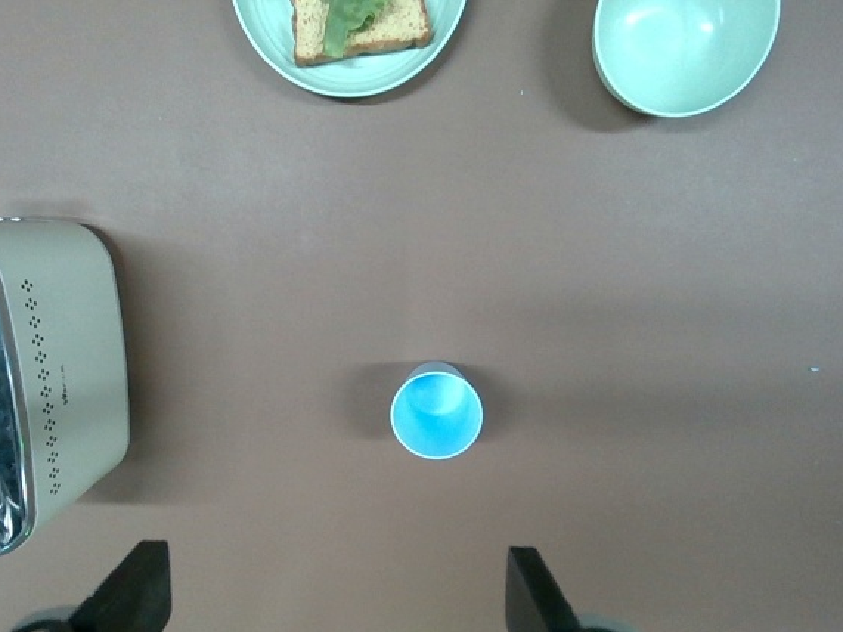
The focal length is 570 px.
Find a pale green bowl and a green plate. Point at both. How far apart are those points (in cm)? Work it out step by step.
Pale green bowl: pixel (685, 52), depth: about 46.8 cm
Green plate: pixel (349, 67), depth: about 48.8 cm
Gap across the image: about 27.9 cm
Depth gap = 48.8 - 46.8 = 2.0 cm
Total distance = sqrt(gap across the image^2 + depth gap^2) = sqrt(27.9^2 + 2.0^2) = 28.0 cm
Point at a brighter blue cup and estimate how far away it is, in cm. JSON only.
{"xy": [437, 414], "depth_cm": 55.7}
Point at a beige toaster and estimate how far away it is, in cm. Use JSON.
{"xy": [9, 384], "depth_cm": 39.5}
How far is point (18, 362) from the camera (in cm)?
39.9
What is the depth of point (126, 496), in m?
0.60
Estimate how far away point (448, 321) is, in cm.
54.4
